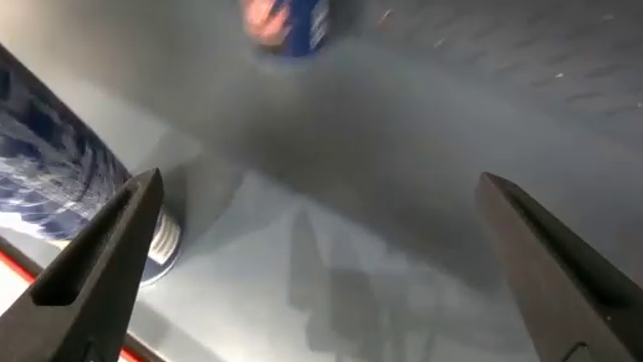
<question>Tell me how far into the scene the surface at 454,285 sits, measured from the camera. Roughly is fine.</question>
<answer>The distance from the camera to the surface at 454,285 is 11 inches.</answer>
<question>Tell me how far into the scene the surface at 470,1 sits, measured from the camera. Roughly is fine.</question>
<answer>The distance from the camera to the surface at 470,1 is 11 inches.</answer>
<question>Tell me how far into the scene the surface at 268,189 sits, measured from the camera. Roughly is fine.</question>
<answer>The distance from the camera to the surface at 268,189 is 12 inches.</answer>
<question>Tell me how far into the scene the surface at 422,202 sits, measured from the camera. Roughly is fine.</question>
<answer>The distance from the camera to the surface at 422,202 is 12 inches.</answer>
